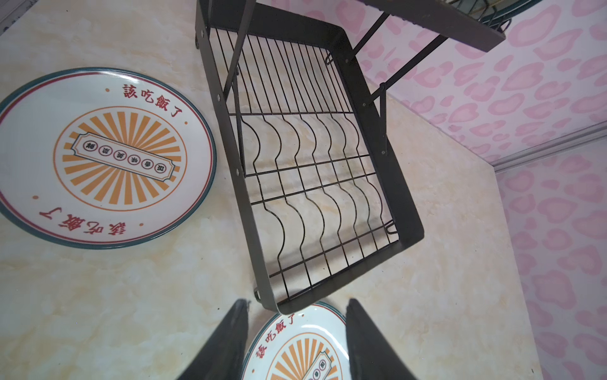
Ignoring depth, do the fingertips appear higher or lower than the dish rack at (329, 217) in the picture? lower
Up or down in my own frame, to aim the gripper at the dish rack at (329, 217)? down
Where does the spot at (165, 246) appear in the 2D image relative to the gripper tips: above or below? above
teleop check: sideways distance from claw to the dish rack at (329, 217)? 5.5 centimetres right
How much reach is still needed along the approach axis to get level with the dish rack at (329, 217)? 23.5 centimetres
